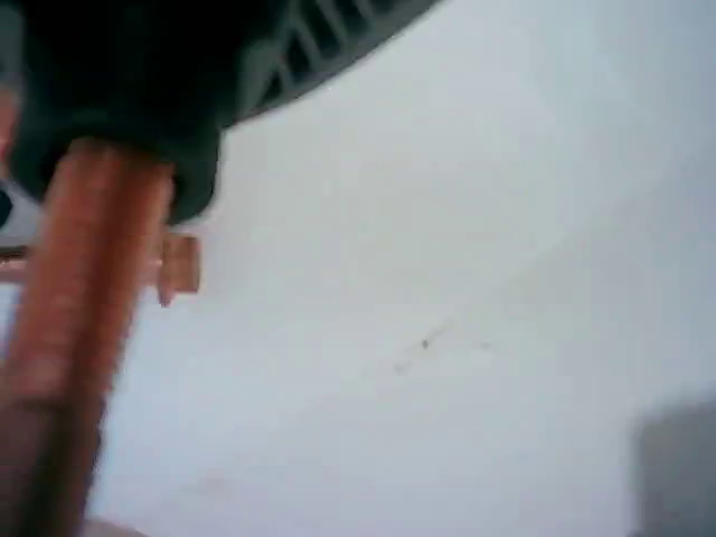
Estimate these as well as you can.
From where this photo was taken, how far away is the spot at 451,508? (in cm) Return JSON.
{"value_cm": 21.6}
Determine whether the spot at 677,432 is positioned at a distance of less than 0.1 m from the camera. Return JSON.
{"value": false}
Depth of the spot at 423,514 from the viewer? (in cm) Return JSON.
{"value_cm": 21.6}
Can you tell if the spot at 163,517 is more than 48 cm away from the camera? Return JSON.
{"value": false}
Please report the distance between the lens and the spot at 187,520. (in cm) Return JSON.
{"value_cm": 22.5}
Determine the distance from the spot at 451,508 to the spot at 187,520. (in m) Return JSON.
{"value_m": 0.115}
